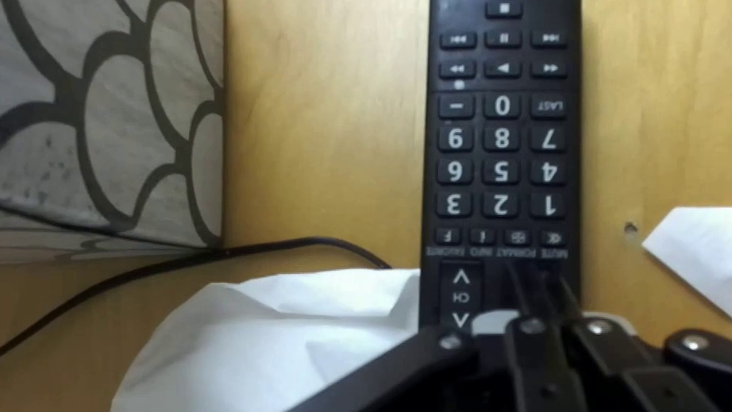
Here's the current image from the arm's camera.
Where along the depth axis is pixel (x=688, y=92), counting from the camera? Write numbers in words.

One hundred ninety-seven millimetres.

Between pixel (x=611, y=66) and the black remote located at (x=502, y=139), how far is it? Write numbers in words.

Fifty-seven millimetres.

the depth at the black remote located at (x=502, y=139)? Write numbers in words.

One hundred eighty-four millimetres.

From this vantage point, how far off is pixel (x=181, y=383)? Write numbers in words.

One hundred ninety-nine millimetres.

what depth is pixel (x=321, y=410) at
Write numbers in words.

Ninety-seven millimetres.

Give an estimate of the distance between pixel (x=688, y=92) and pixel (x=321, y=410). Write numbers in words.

One hundred seventy-three millimetres.

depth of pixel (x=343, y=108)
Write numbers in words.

Two hundred twenty-three millimetres.

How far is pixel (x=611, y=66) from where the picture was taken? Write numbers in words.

Two hundred five millimetres.

